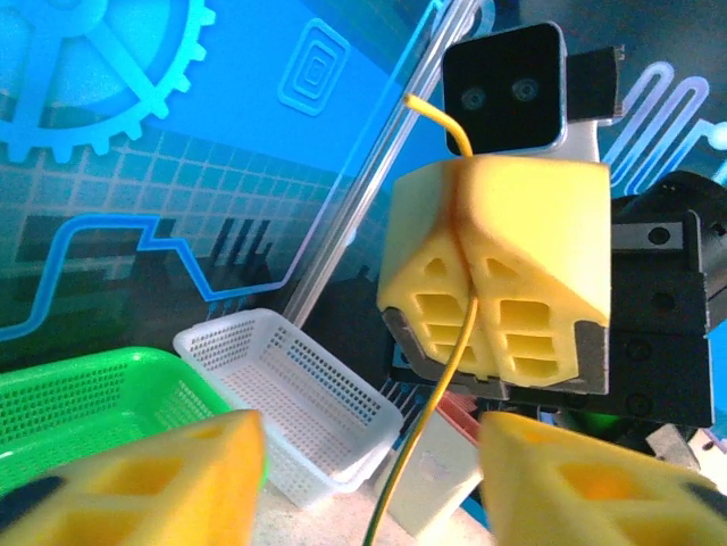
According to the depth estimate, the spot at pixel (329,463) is 74.1 cm from the camera.
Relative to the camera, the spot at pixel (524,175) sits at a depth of 7.9 cm.
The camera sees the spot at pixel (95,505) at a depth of 5.8 cm.
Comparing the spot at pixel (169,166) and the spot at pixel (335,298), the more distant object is the spot at pixel (335,298).
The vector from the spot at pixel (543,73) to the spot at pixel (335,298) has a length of 84.1 cm.
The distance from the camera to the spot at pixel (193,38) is 44.1 cm.
